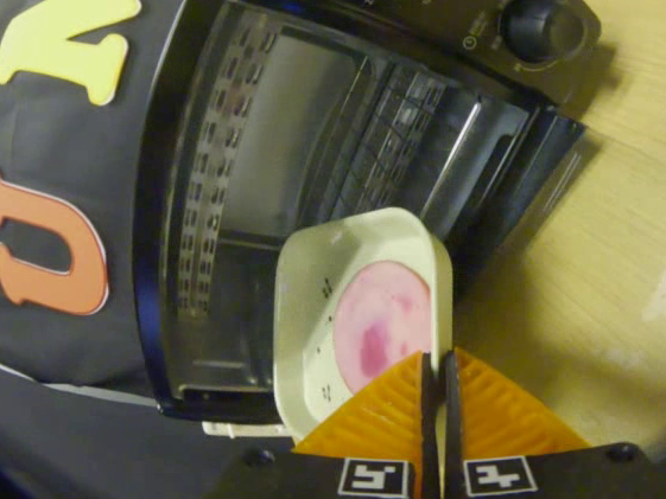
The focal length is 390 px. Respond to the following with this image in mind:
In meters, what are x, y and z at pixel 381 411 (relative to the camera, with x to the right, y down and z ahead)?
(0.012, 0.057, 0.106)

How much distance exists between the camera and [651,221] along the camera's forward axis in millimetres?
113

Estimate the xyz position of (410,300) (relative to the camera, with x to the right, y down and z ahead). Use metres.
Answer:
(0.034, 0.027, 0.170)

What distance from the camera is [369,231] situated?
20.2cm

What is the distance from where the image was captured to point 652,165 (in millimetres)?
112

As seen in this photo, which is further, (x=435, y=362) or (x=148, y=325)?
(x=148, y=325)

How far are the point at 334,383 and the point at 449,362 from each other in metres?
0.108

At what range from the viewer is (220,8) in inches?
3.82

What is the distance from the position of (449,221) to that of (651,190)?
0.351 ft

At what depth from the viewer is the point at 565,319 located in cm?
15.0

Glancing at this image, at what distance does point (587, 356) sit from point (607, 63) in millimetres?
167

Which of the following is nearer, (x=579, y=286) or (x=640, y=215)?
(x=640, y=215)

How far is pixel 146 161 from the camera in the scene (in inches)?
5.10

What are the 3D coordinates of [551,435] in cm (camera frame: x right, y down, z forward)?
(5.3, 6.0, 7.8)

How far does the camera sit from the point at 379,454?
0.279 ft

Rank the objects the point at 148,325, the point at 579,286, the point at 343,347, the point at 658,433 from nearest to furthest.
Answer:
the point at 658,433, the point at 579,286, the point at 148,325, the point at 343,347

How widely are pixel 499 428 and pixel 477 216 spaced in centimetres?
12.8

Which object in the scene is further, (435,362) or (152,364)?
(152,364)

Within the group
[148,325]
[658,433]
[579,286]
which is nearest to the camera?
[658,433]

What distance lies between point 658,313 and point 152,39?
2.071 ft

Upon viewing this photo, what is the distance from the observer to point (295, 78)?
12.09 inches

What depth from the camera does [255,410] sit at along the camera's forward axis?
0.242 metres

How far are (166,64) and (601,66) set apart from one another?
0.198m
